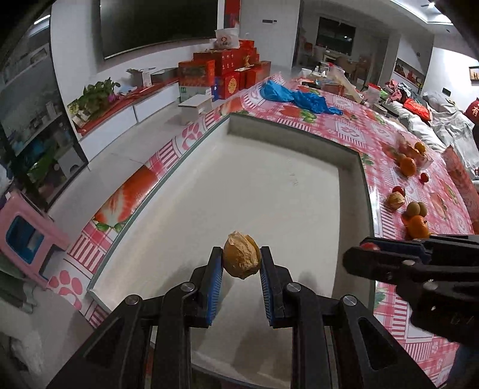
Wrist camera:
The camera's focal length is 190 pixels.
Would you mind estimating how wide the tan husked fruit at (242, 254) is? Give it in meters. roughly 0.023 m
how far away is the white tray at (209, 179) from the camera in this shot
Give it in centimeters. roughly 21.6 cm
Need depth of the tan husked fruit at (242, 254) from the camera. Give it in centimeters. roughly 10.4 cm
